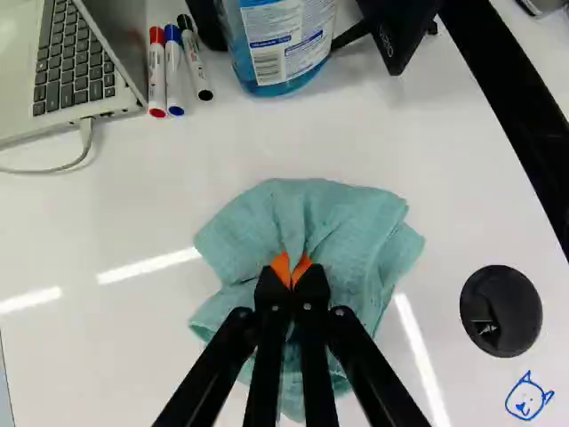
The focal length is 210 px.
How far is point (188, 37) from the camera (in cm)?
25.3
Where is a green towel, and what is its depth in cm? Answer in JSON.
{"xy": [356, 227], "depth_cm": 19.4}
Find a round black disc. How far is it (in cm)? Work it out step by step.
Position in the image: (500, 311)
Edge pixels: (500, 265), (500, 357)
Apparent span = 357 − 265 = 92 px
Actual span ≈ 9.0 cm
Distance from the camera = focal length × actual span ÷ apparent span = 210 × 9.0 ÷ 92 = 20.5 cm
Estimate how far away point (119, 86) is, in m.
0.242
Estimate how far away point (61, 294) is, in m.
0.212
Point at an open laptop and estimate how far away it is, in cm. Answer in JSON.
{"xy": [79, 62], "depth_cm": 24.8}
